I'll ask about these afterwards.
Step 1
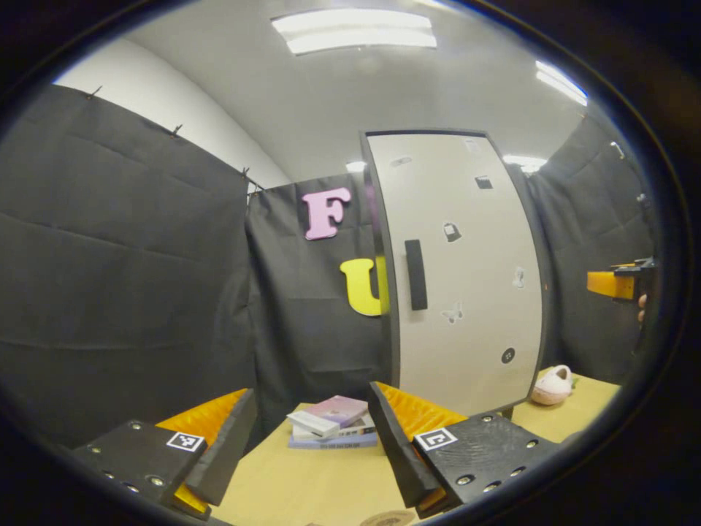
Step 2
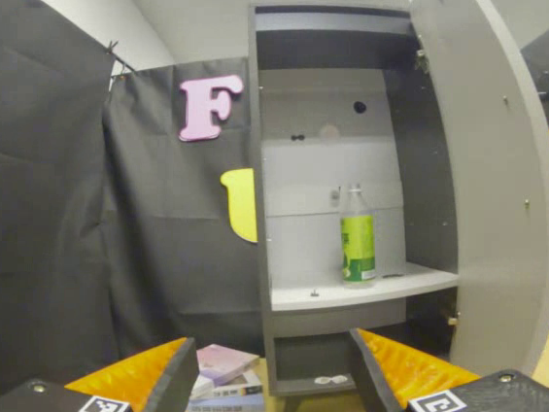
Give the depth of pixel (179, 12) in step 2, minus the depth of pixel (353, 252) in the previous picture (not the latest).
95.1 centimetres

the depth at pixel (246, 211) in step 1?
about 129.4 centimetres

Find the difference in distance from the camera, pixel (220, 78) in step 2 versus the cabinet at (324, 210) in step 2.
about 46.8 centimetres

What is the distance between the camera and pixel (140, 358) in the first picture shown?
about 44.8 centimetres

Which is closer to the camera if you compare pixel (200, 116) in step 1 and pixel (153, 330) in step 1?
pixel (153, 330) in step 1

